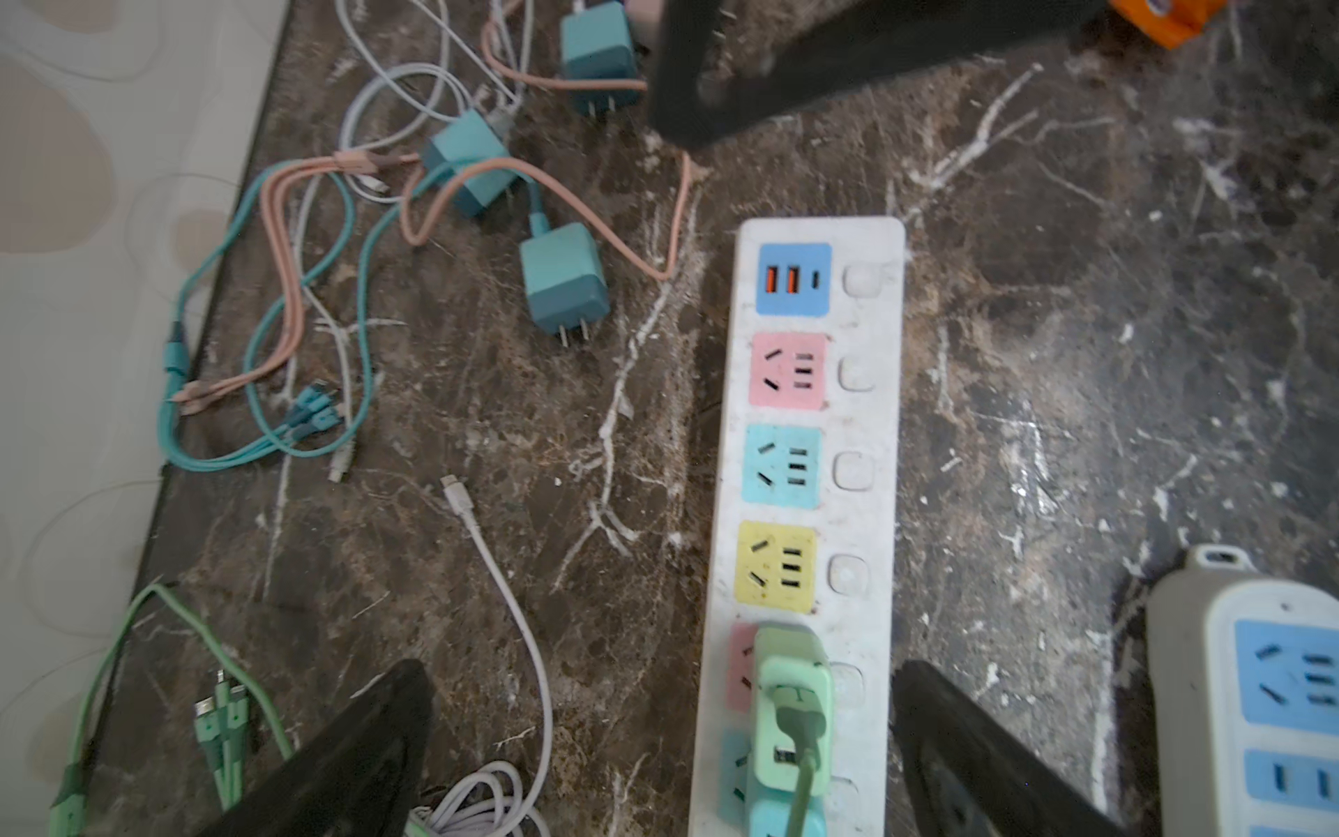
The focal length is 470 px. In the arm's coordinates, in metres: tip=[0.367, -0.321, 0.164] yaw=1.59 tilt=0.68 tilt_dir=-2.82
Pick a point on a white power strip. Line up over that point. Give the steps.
White power strip: pixel (806, 478)
Spot straight below the gripper: (721, 591)
Offset right in the picture ≈ 0.040 m
Offset up in the picture ≈ 0.047 m
Picture right, in the arm's axes = (cos(yaw), sin(yaw)) = (cos(1.59), sin(1.59)) = (-0.019, 1.000)
Picture up, in the arm's axes = (-sin(yaw), cos(yaw)) = (-1.000, -0.019)
Move = offset right × picture right + offset up × picture up = 0.040 × (-0.019, 1.000) + 0.047 × (-1.000, -0.019) = (-0.048, 0.039) m
Target = tip + move = (0.367, -0.321) + (-0.048, 0.039) = (0.319, -0.282) m
Length of the move = √((-0.048)² + 0.039²) = 0.062 m
Already lined up (within 0.02 m)? 0.062 ≥ 0.02, so no
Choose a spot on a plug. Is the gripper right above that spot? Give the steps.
Plug: pixel (597, 36)
Spot straight below the gripper: (721, 591)
Offset right in the picture ≈ -0.063 m
Offset up in the picture ≈ 0.289 m
Picture right, in the arm's axes = (cos(yaw), sin(yaw)) = (cos(1.59), sin(1.59)) = (-0.019, 1.000)
Picture up, in the arm's axes = (-sin(yaw), cos(yaw)) = (-1.000, -0.019)
Move = offset right × picture right + offset up × picture up = -0.063 × (-0.019, 1.000) + 0.289 × (-1.000, -0.019) = (-0.288, -0.068) m
Target = tip + move = (0.367, -0.321) + (-0.288, -0.068) = (0.079, -0.389) m
Length of the move = √((-0.288)² + (-0.068)²) = 0.296 m
Lined up (within 0.02 m)? 0.296 ≥ 0.02, so no
